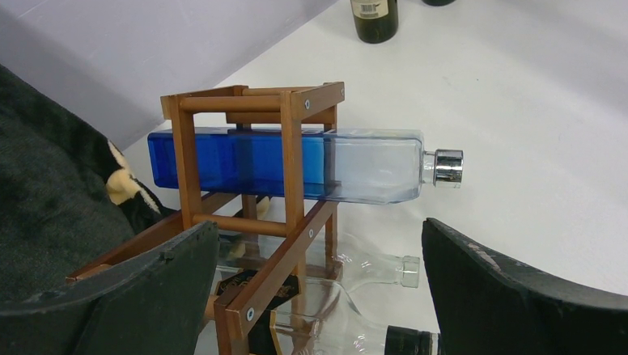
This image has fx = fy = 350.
lens-to-spot at [297, 40] distance (centimeters):
66.9
the spot at [589, 9] z distance from camera (centimeters):
52.1
the spot at [239, 352] vs the spot at [571, 208] farther:
spot at [571, 208]
